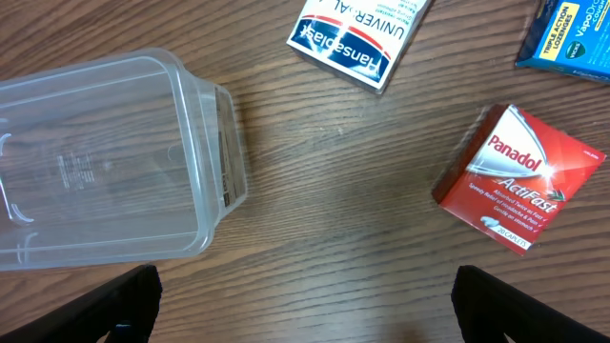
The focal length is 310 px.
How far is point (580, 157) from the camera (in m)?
0.205
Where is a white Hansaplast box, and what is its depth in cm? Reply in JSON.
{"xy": [357, 33], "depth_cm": 21.9}
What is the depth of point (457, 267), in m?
0.264
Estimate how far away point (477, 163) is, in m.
0.220
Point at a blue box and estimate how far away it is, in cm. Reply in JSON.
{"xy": [571, 39], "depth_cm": 19.9}
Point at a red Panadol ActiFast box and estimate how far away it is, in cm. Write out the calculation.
Location: (519, 181)
Endpoints: (483, 232), (547, 125)
Size in pixels = sqrt((547 - 483)^2 + (232 - 125)^2) = 125 px
Real size: about 8.5 cm
Depth = focal length * real size / size in pixels = 310 * 8.5 / 125 = 21.1 cm
